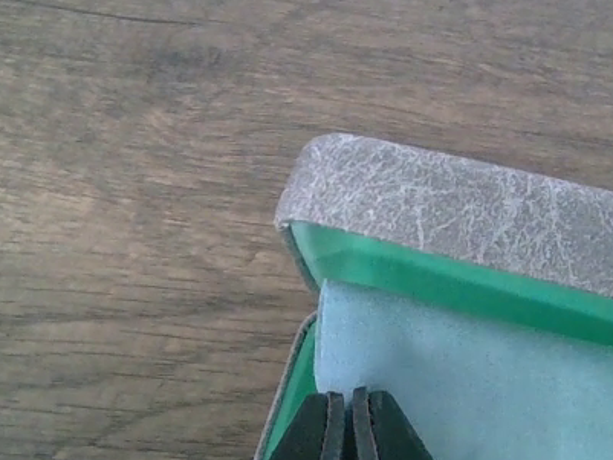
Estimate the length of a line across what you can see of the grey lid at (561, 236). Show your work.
Real size ~ 1.6 cm
Edge pixels: (551, 282), (574, 183)
Size in pixels = sqrt((574 - 551)**2 + (282 - 183)**2) = 102 px
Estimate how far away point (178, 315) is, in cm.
16.8
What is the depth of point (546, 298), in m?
0.091
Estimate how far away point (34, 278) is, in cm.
17.4
